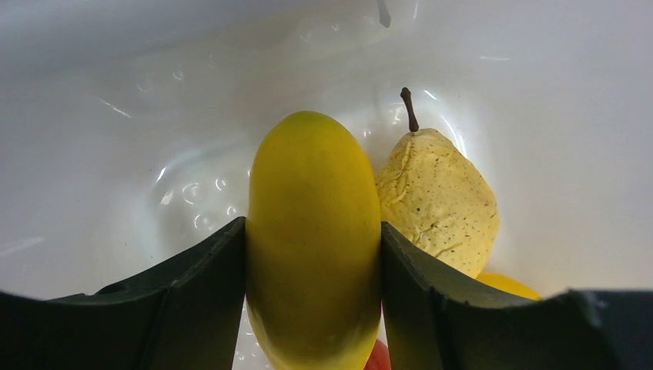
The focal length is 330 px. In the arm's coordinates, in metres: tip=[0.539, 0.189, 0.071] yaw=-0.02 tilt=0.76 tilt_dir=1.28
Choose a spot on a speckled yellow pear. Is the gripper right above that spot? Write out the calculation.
Speckled yellow pear: pixel (436, 196)
Where the gripper would land: (313, 227)
Gap right in the picture ~ 0.056 m
Gap up in the picture ~ 0.013 m
Picture right, in the arm's axes = (cos(yaw), sin(yaw)) = (cos(-0.02), sin(-0.02)) = (1.000, -0.020)
Picture up, in the arm's axes = (-sin(yaw), cos(yaw)) = (0.020, 1.000)
Move = gap right * picture right + gap up * picture up = 0.056 * (1.000, -0.020) + 0.013 * (0.020, 1.000) = (0.056, 0.012) m
New position = tip + move = (0.539, 0.189) + (0.056, 0.012) = (0.595, 0.201) m
Distance to move = sqrt(0.056**2 + 0.012**2) = 0.057 m
Lined up (within 0.02 m)? 0.057 >= 0.02, so no
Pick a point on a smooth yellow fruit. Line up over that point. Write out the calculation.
Smooth yellow fruit: pixel (313, 216)
Where the gripper would land: (313, 227)
Gap right in the picture ~ -0.006 m
Gap up in the picture ~ 0.014 m
Picture right, in the arm's axes = (cos(yaw), sin(yaw)) = (cos(-0.02), sin(-0.02)) = (1.000, -0.020)
Picture up, in the arm's axes = (-sin(yaw), cos(yaw)) = (0.020, 1.000)
Move = gap right * picture right + gap up * picture up = -0.006 * (1.000, -0.020) + 0.014 * (0.020, 1.000) = (-0.006, 0.014) m
New position = tip + move = (0.539, 0.189) + (-0.006, 0.014) = (0.533, 0.203) m
Distance to move = sqrt((-0.006)**2 + 0.014**2) = 0.015 m
Lined up already (within 0.02 m)? 0.015 < 0.02, so yes
